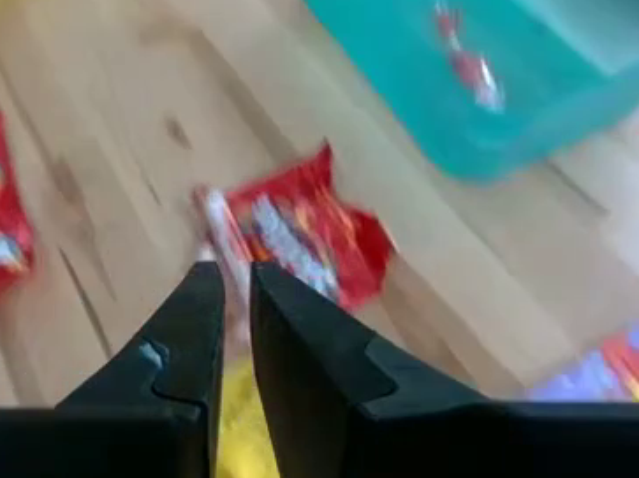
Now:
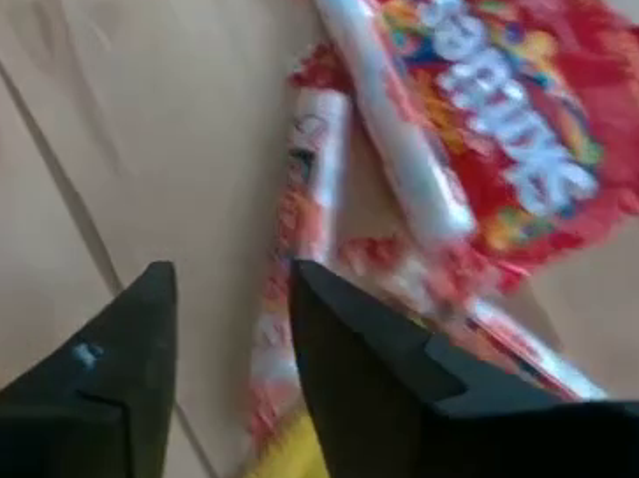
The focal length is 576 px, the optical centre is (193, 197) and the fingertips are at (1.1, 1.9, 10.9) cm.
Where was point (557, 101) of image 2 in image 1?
[314, 244]
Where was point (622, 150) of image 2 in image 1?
[344, 263]
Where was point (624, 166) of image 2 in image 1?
[348, 271]
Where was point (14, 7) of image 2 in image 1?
[69, 226]
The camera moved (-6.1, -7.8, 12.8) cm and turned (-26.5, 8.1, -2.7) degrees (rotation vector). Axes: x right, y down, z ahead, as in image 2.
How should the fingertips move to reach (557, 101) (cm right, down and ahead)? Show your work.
Same point in image 1: (314, 244)
Lens distortion: small
Corrected for the turn = (314, 244) rotated by (26.5, -8.1, 2.7) degrees = (239, -28)
Shift in x = 239 - 557 = -318 px
Pixels from centre = 239 - 193 = 46 px
Depth = (focal length * move right - pixels from centre * move ahead) / shift = (576 * (-6.1) - 46 * 12.8) / (-318) = (-3513.6 - 588.8) / (-318) = -4102.4 / (-318) = 12.9 cm
Right of the camera = (x - centre x) * depth / focal length = (557 - 193) * 12.9 / 576 = 8.2 cm
Down from the camera = (y - centre y) * depth / focal length = (101 - 197) * 12.9 / 576 = -2.2 cm
From the fingertips = (right, down, depth) - fingertips = (8.2, -2.2, 12.9) - (1.1, 1.9, 10.9) = (7.1, -4.1, 2.0) cm
Is that point where the fingertips would close? no
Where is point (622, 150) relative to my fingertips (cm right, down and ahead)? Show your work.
Same point in image 1: (344, 263)
Lens distortion: small
Corrected for the turn = (344, 263) rotated by (26.5, -8.1, 2.7) degrees = (267, -5)
Shift in x = 267 - 622 = -355 px
Pixels from centre = 267 - 193 = 74 px
Depth = (focal length * move right - pixels from centre * move ahead) / shift = (576 * (-6.1) - 74 * 12.8) / (-355) = (-3513.6 - 947.2) / (-355) = -4460.8 / (-355) = 12.6 cm
Right of the camera = (x - centre x) * depth / focal length = (622 - 193) * 12.6 / 576 = 9.4 cm
Down from the camera = (y - centre y) * depth / focal length = (150 - 197) * 12.6 / 576 = -1.0 cm
From the fingertips = (right, down, depth) - fingertips = (9.4, -1.0, 12.6) - (1.1, 1.9, 10.9) = (8.3, -2.9, 1.7) cm
Is that point where the fingertips would close? no
